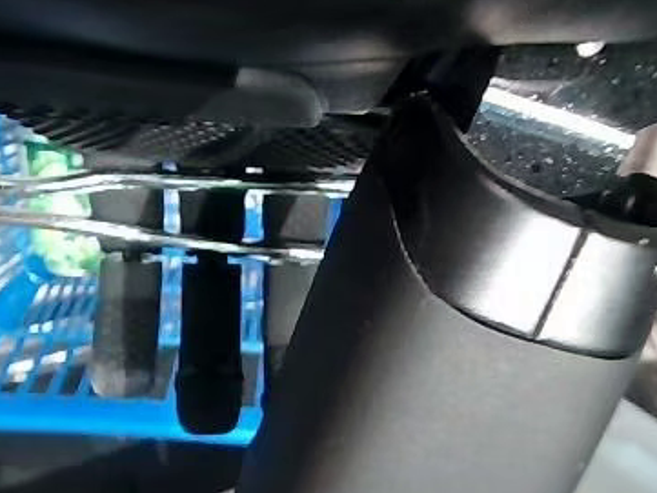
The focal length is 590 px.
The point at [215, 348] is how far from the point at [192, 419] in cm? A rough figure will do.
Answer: 2 cm
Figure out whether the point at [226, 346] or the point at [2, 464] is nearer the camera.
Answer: the point at [226, 346]
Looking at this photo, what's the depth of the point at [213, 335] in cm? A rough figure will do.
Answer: 17 cm
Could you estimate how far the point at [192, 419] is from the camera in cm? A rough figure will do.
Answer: 16 cm
